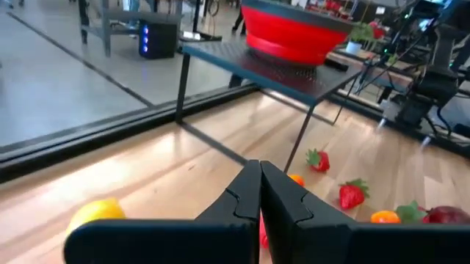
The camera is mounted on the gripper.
<question>wrist camera vertical offset from the gripper's centerline to the fruit at (353, 190)</question>
<answer>To line the gripper up with the fruit at (353, 190) in its own frame, it must move 133 mm down.</answer>
<question>Say whether the arm needs to shift left or right to align with the fruit at (353, 190).</question>
<answer>Compared with the jaws, the fruit at (353, 190) is off to the right.</answer>
<question>how far is the yellow lemon at (103, 209) off the gripper centerline, left or right?</question>
<answer>The lateral offset of the yellow lemon at (103, 209) from the gripper fingertips is 129 mm to the left.</answer>
